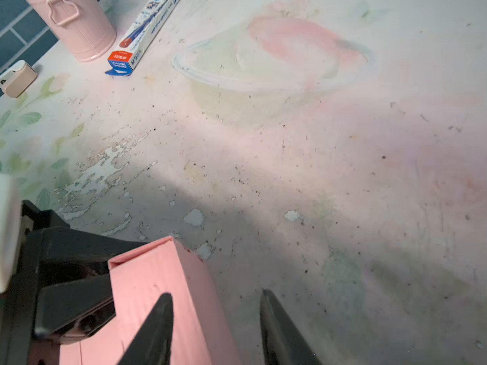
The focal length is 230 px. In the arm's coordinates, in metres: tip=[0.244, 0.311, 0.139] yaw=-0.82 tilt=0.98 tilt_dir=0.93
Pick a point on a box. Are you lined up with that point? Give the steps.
Box: pixel (141, 32)
Going straight down, the gripper lands at: (247, 303)
Error right in the image ~ -0.149 m
Error up in the image ~ 0.389 m
Image right, in the arm's axes = (cos(yaw), sin(yaw)) = (cos(-0.82), sin(-0.82)) = (0.682, -0.731)
Image up, in the arm's axes = (-sin(yaw), cos(yaw)) = (0.731, 0.682)
Move = error right * image right + error up * image up = -0.149 * (0.682, -0.731) + 0.389 * (0.731, 0.682) = (0.183, 0.374) m
New position = tip + move = (0.244, 0.311) + (0.183, 0.374) = (0.427, 0.685) m
Length of the move = sqrt(0.183**2 + 0.374**2) = 0.416 m
Lined up (within 0.02 m)? 0.416 >= 0.02, so no
